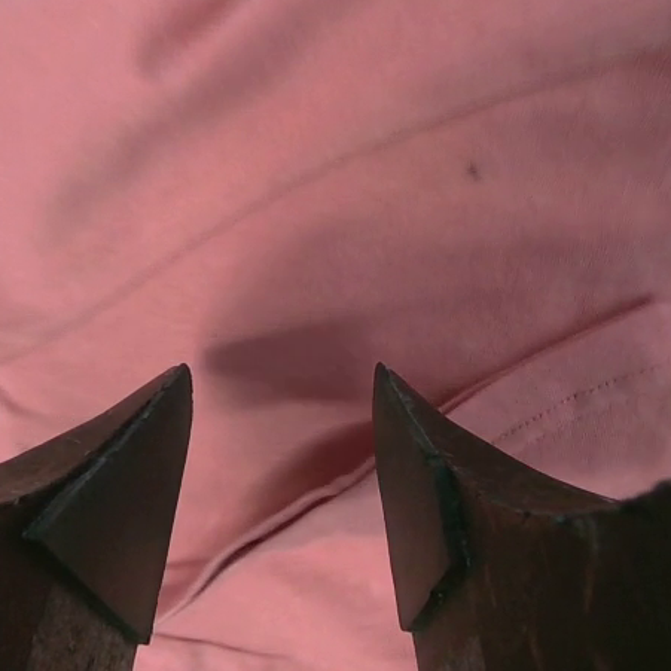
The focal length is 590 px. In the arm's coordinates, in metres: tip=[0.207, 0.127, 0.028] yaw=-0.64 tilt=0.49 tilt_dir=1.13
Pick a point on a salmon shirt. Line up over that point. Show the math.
Salmon shirt: at (305, 180)
Spot straight below the gripper: (289, 350)
Error right in the picture ≈ 0.004 m
Error up in the picture ≈ 0.048 m
Picture right, in the arm's axes = (cos(yaw), sin(yaw)) = (cos(-0.64), sin(-0.64)) = (0.802, -0.597)
Picture up, in the arm's axes = (-sin(yaw), cos(yaw)) = (0.597, 0.802)
Move = error right · picture right + error up · picture up = 0.004 · (0.802, -0.597) + 0.048 · (0.597, 0.802) = (0.032, 0.036) m
New position = tip + move = (0.207, 0.127) + (0.032, 0.036) = (0.239, 0.163) m
Distance to move = √(0.032² + 0.036²) = 0.048 m
Lined up before moving (within 0.02 m)? 0.048 ≥ 0.02, so no
